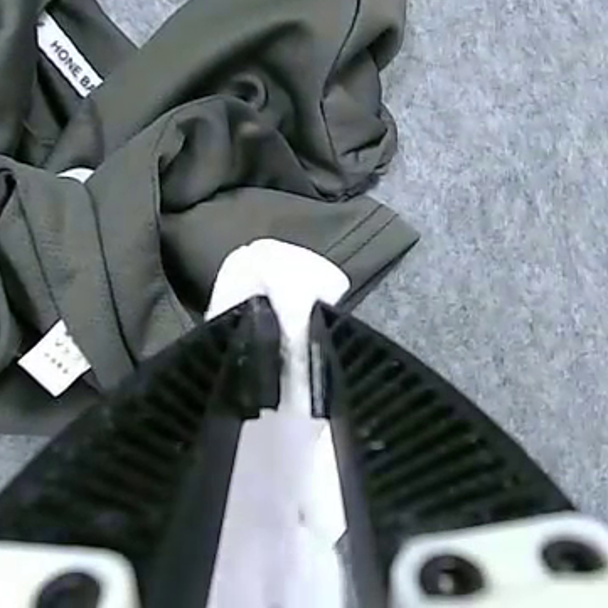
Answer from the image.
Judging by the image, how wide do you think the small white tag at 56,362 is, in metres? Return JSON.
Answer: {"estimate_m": 0.013}
